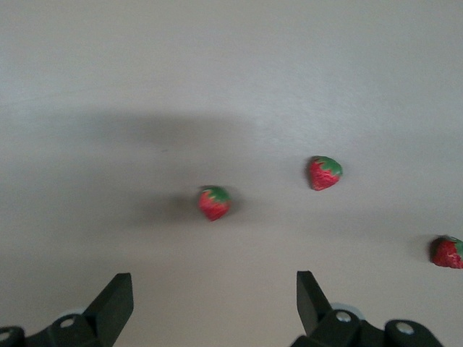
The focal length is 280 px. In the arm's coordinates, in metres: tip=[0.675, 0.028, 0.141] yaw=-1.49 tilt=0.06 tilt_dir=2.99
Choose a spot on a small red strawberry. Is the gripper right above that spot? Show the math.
Small red strawberry: at (214, 199)
Spot straight below the gripper: (223, 212)
Error right in the picture ≈ -0.009 m
Error up in the picture ≈ 0.014 m
Picture right, in the arm's axes = (cos(yaw), sin(yaw)) = (cos(-1.49), sin(-1.49)) = (0.081, -0.997)
Picture up, in the arm's axes = (-sin(yaw), cos(yaw)) = (0.997, 0.081)
Move = error right × picture right + error up × picture up = -0.009 × (0.081, -0.997) + 0.014 × (0.997, 0.081) = (0.013, 0.010) m
Goal = tip + move = (0.675, 0.028) + (0.013, 0.010) = (0.688, 0.038) m
Length of the move = √(0.013² + 0.010²) = 0.016 m
Lined up (within 0.02 m)? 0.016 < 0.02, so yes
